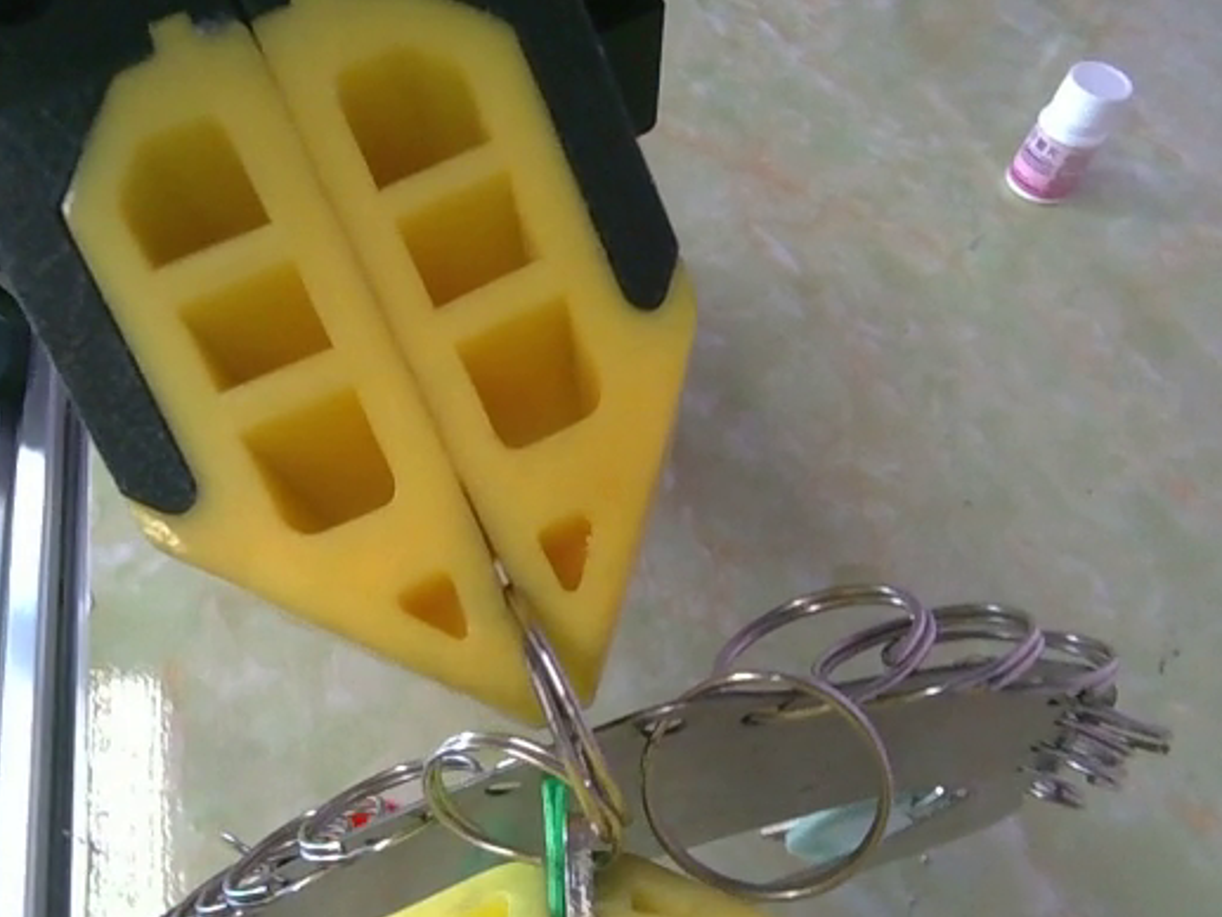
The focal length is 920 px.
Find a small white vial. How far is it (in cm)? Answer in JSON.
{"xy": [1048, 166], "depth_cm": 39.1}
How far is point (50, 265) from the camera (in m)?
0.073
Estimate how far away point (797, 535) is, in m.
0.311
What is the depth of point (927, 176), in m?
0.409
